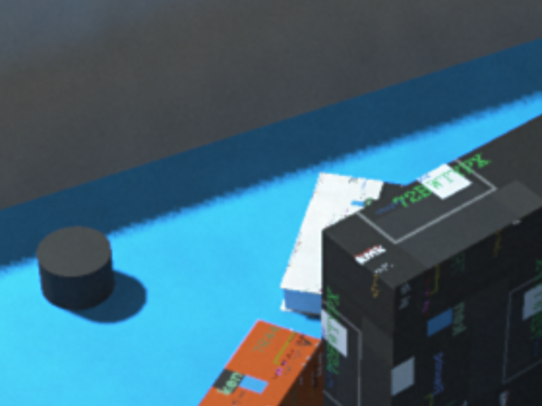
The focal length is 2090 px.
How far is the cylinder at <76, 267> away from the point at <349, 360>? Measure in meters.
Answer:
Roughly 0.26 m.
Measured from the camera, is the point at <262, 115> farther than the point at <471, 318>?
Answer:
yes
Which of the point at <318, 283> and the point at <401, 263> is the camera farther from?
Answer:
The point at <318, 283> is farther.
